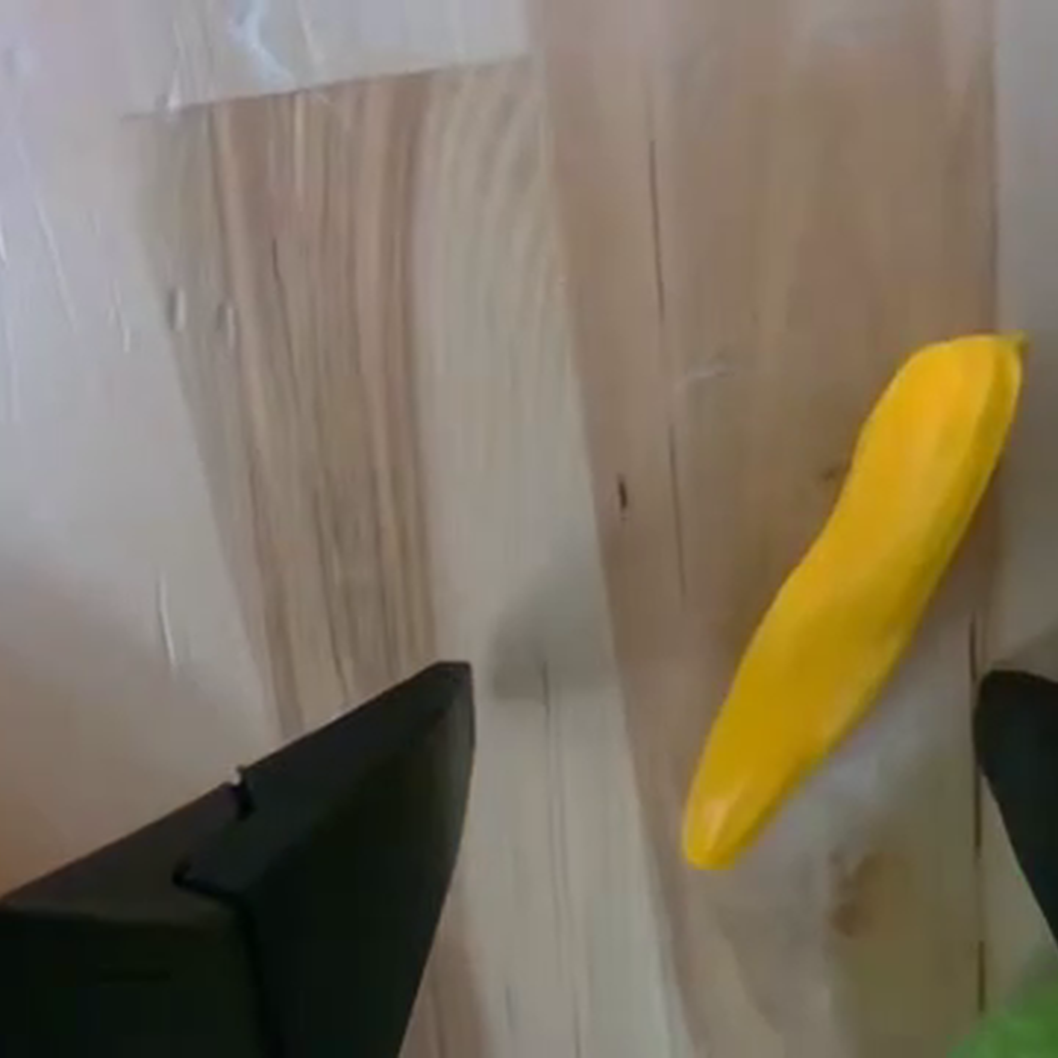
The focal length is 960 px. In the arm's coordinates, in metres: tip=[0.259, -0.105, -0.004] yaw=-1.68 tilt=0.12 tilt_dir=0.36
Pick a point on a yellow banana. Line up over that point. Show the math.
Yellow banana: pixel (839, 621)
Spot straight below the gripper: (736, 704)
Error right in the picture ≈ 0.011 m
Error up in the picture ≈ 0.011 m
Picture right, in the arm's axes = (cos(yaw), sin(yaw)) = (cos(-1.68), sin(-1.68)) = (-0.109, -0.994)
Picture up, in the arm's axes = (-sin(yaw), cos(yaw)) = (0.994, -0.109)
Move = error right × picture right + error up × picture up = 0.011 × (-0.109, -0.994) + 0.011 × (0.994, -0.109) = (0.010, -0.012) m
New position = tip + move = (0.259, -0.105) + (0.010, -0.012) = (0.269, -0.117) m
Length of the move = √(0.010² + (-0.012)²) = 0.016 m
Already lined up (within 0.02 m)? 0.016 < 0.02, so yes
